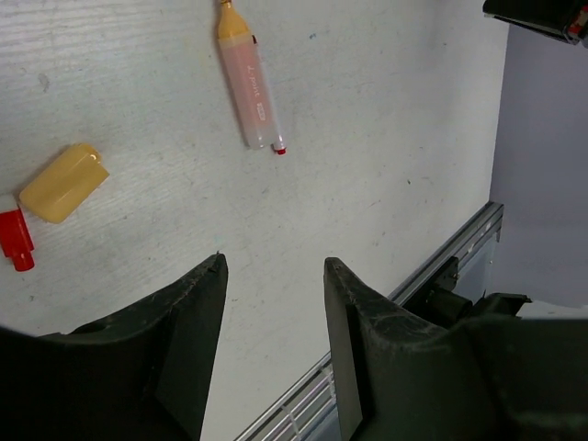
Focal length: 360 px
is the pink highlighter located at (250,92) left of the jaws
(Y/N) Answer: Y
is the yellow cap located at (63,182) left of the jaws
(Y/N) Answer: Y
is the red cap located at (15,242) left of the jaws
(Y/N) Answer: Y
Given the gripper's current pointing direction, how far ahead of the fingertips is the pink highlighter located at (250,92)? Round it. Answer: The forward distance from the fingertips along the tool axis to the pink highlighter located at (250,92) is 15 cm.
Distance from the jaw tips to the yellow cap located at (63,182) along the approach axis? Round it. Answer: Along the tool axis, the yellow cap located at (63,182) sits beyond the tool tip by 5 cm.
